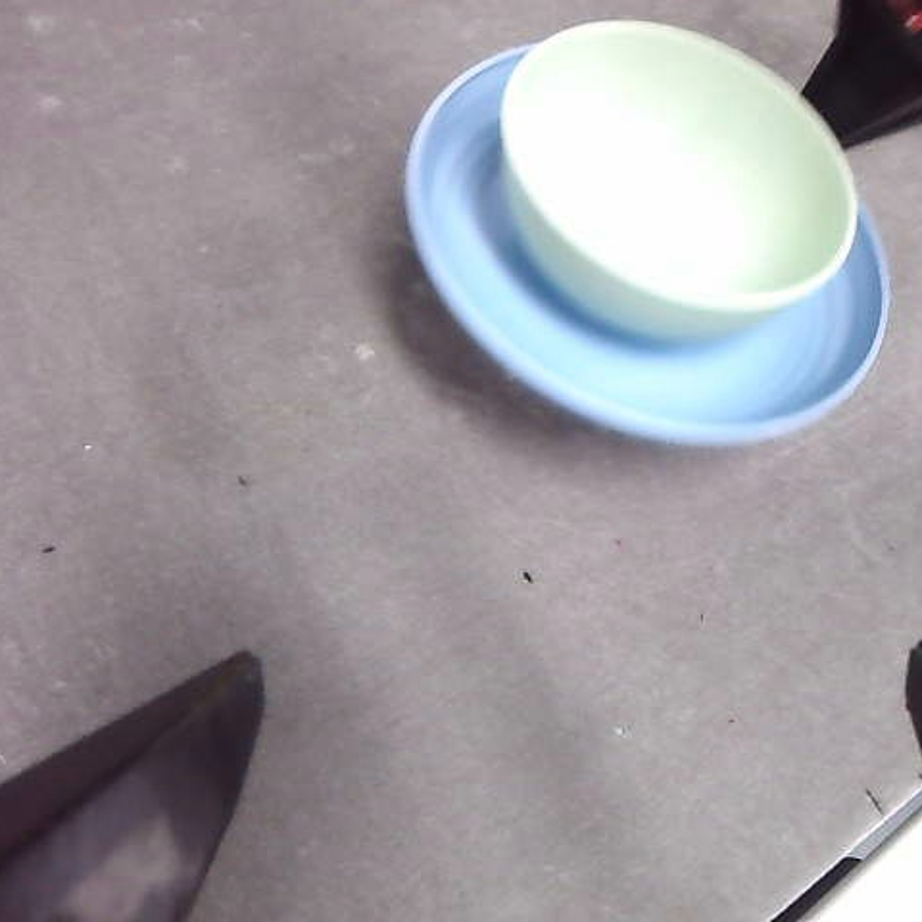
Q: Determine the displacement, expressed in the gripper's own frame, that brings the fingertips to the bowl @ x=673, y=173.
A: 0.039 m right, 0.054 m up, 0.336 m forward
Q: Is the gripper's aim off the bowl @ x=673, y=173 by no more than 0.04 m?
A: no
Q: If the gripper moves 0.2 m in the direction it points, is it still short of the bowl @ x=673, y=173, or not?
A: yes
